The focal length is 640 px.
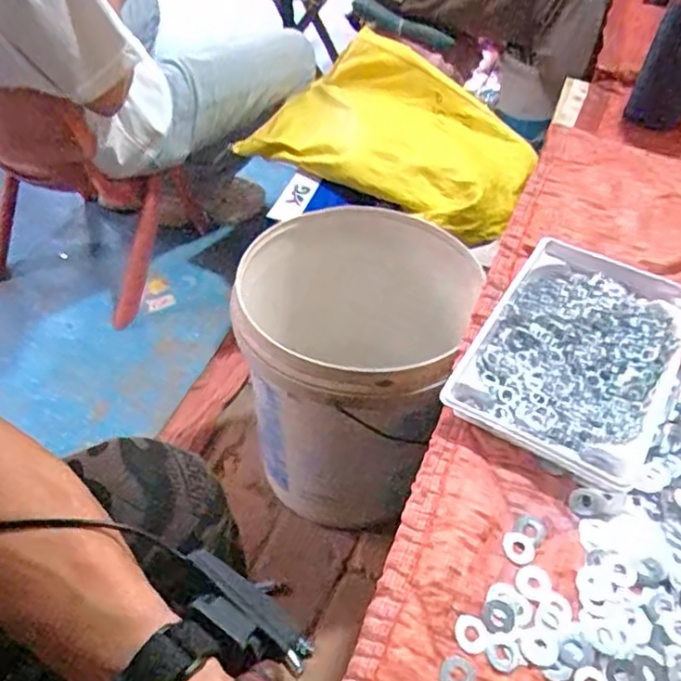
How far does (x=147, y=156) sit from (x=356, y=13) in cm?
55.8

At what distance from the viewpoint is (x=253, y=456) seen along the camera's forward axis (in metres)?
0.992

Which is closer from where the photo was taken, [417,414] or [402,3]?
[417,414]

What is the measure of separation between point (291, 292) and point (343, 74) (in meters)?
0.421

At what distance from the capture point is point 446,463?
487 mm

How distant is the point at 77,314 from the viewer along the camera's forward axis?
1.183 meters

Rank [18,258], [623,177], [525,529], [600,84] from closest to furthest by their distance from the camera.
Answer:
[525,529] → [623,177] → [600,84] → [18,258]

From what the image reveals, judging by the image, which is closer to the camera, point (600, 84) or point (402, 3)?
point (600, 84)

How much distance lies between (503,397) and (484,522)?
0.103m

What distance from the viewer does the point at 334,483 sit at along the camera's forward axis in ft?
2.776

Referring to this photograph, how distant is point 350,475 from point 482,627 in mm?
410

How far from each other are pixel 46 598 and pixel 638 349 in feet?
1.559

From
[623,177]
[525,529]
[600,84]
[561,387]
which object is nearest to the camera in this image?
[525,529]

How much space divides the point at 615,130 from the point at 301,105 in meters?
0.558

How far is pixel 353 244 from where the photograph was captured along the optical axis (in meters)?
0.882

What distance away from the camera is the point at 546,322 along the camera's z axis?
1.840 ft

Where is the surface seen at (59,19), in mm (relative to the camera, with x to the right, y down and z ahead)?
(-309, -353, 706)

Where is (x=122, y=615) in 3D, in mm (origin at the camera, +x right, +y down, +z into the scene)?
(-104, 131, 306)

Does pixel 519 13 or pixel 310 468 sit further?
pixel 519 13

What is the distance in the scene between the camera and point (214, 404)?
1.095m

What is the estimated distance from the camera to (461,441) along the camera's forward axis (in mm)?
497

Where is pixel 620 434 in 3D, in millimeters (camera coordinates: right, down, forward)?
(213, 72, 488)

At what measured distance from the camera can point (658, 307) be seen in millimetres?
575
